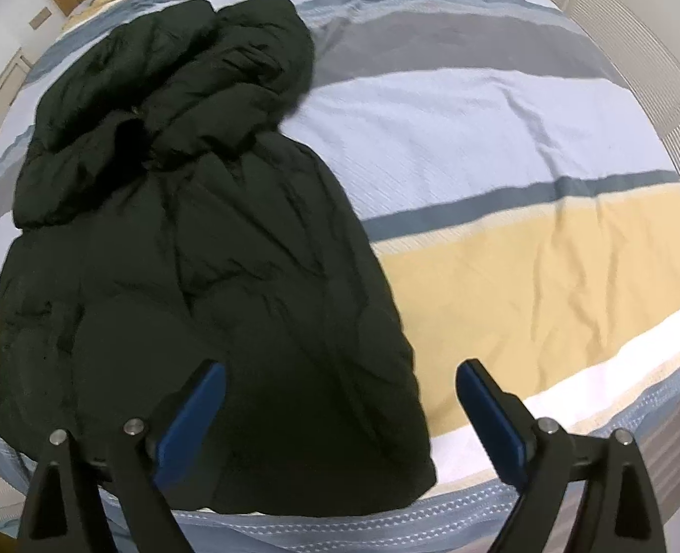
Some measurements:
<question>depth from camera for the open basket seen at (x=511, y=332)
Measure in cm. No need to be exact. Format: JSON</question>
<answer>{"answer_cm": null}</answer>
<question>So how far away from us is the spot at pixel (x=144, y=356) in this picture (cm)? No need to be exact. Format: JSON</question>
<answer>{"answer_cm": 19}</answer>
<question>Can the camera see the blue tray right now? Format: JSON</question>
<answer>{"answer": false}</answer>
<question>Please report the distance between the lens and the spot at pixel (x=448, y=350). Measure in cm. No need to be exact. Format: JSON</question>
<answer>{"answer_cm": 24}</answer>
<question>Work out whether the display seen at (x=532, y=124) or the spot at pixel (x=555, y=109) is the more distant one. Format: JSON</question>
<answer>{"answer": null}</answer>
